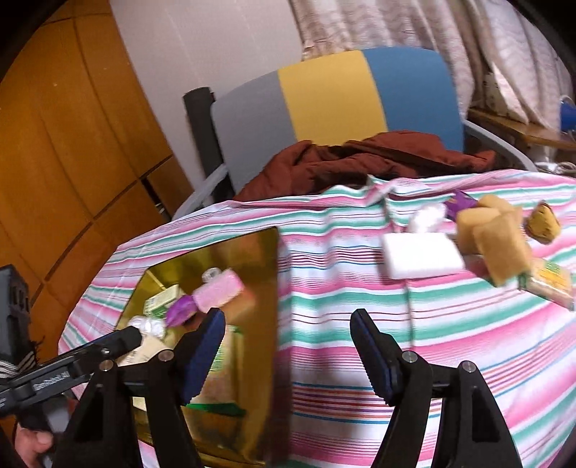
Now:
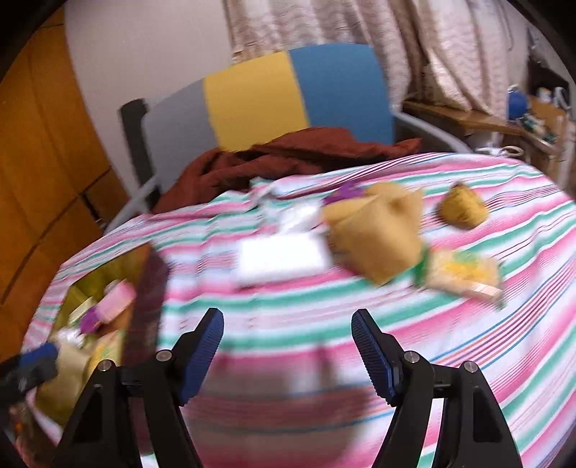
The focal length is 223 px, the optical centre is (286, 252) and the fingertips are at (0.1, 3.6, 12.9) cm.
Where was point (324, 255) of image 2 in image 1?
[459, 256]
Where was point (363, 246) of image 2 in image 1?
[494, 250]
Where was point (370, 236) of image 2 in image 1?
[506, 242]
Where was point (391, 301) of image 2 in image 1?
[506, 299]
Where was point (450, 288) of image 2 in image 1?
[541, 292]
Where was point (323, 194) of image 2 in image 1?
[436, 198]
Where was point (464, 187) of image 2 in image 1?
[548, 206]
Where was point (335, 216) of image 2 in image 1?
[471, 222]
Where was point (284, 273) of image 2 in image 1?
[428, 270]
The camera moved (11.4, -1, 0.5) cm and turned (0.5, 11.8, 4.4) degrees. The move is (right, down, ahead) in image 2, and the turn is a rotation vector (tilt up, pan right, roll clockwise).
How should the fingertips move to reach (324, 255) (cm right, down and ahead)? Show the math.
In image 1: (459, 256)
Lens distortion: too large to triangulate
Depth by eye ≈ 23.1 cm
Right of the camera = (x - centre x) × depth / focal length = (324 - 286) × 23.1 / 223 = 3.9 cm
Down from the camera = (y - centre y) × depth / focal length = (255 - 252) × 23.1 / 223 = 0.3 cm
Offset = (right, down, depth) - fingertips = (3.9, 0.3, 23.1) - (0.1, 3.6, 12.9) = (3.8, -3.3, 10.2) cm
Would the fingertips close on that exact spot? no
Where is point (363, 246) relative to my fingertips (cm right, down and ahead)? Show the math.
In image 1: (494, 250)
Lens distortion: too large to triangulate
Depth by eye ≈ 18.5 cm
Right of the camera ≈ 6.7 cm
Down from the camera ≈ -0.5 cm
Offset = (right, down, depth) - fingertips = (6.7, -0.5, 18.5) - (0.1, 3.6, 12.9) = (6.6, -4.1, 5.6) cm
Would the fingertips close on that exact spot? no
